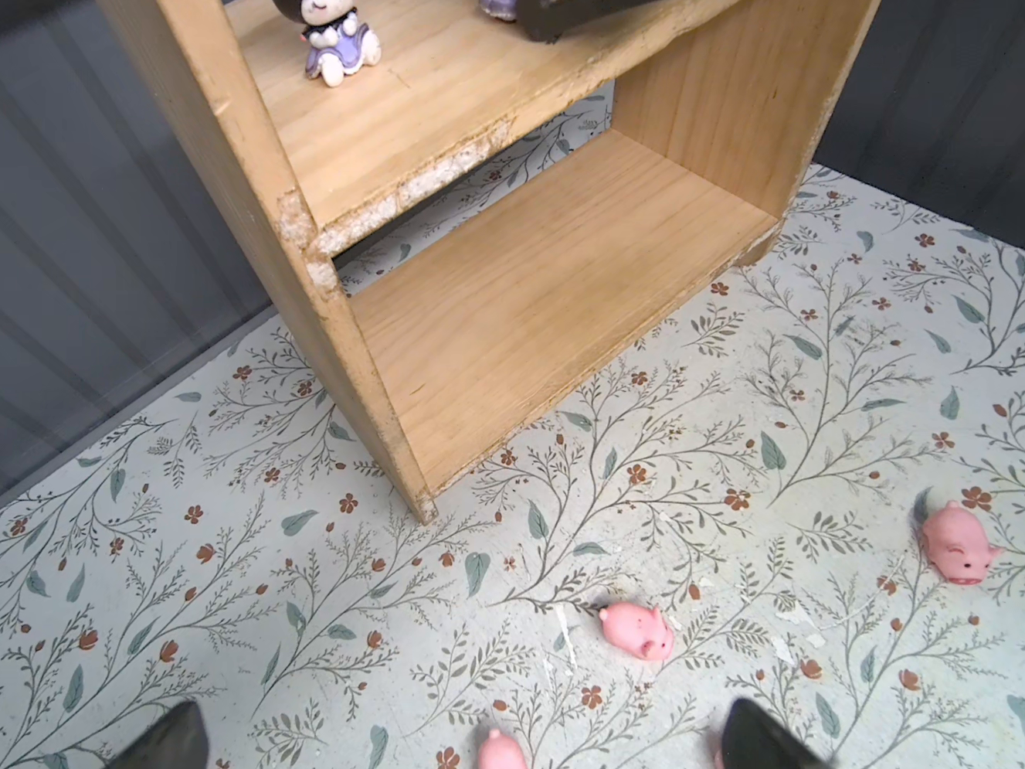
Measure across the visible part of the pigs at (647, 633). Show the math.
Actual size ~ 4.7 cm
Endpoints: (601, 623), (674, 640)
Size in pixels = sqrt((674 - 601)**2 + (640 - 623)**2) = 75 px
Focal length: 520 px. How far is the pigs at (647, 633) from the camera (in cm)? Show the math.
Depth = focal length * actual size / size in pixels = 520 * 4.7 / 75 = 32.6 cm
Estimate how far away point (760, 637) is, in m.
0.356
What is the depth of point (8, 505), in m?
0.497
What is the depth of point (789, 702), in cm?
33.5
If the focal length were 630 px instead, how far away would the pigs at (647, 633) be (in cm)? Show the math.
Depth = focal length * actual size / size in pixels = 630 * 4.7 / 75 = 39.5 cm
